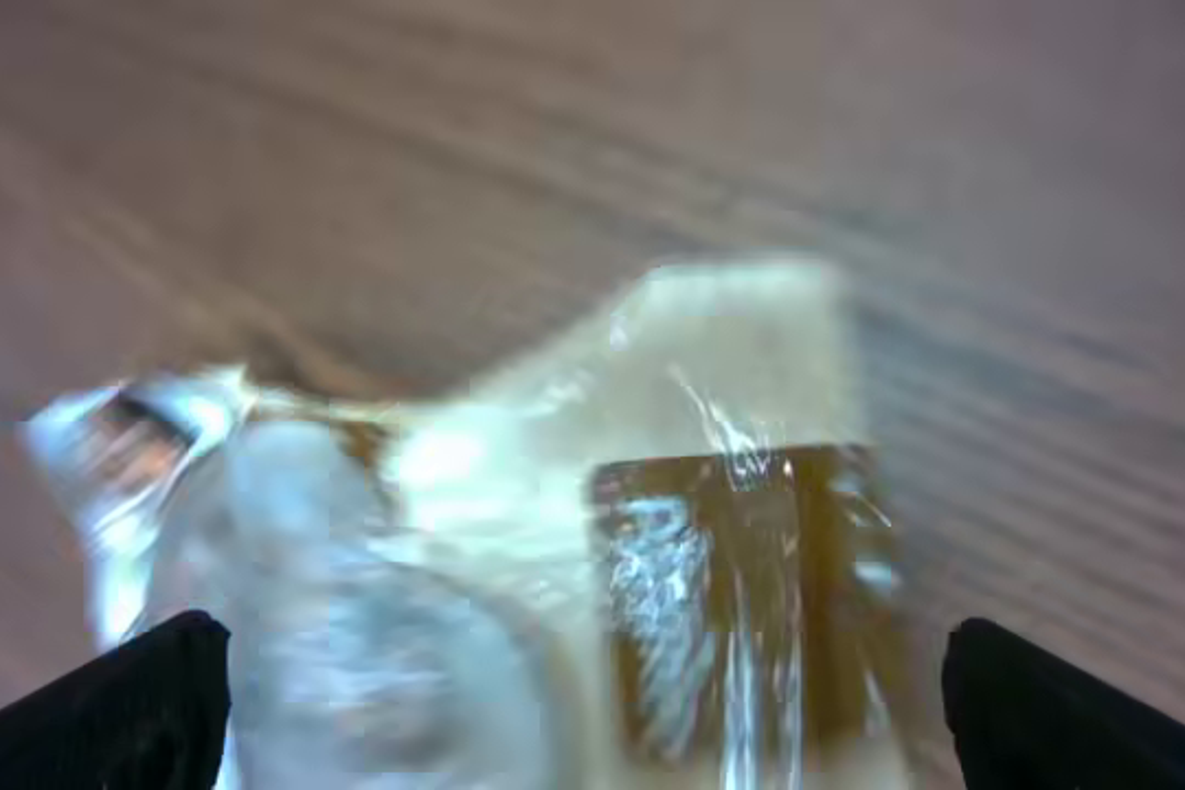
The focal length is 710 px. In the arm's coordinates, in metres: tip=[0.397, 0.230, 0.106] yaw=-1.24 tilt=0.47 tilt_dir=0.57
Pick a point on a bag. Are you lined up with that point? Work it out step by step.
Bag: pixel (569, 551)
Spot straight below the gripper: (652, 523)
Gap right in the image: about -0.024 m
Gap up in the image: about -0.009 m
Image right, in the arm's axes = (cos(yaw), sin(yaw)) = (cos(-1.24), sin(-1.24)) = (0.325, -0.946)
Image up, in the arm's axes = (-sin(yaw), cos(yaw)) = (0.946, 0.325)
Move = gap right * image right + gap up * image up = -0.024 * (0.325, -0.946) + (-0.009) * (0.946, 0.325) = (-0.016, 0.020) m
Target = tip + move = (0.397, 0.230) + (-0.016, 0.020) = (0.381, 0.250) m
Length of the move = sqrt((-0.016)^2 + 0.020^2) = 0.026 m
Lined up (within 0.02 m)? 0.026 >= 0.02, so no
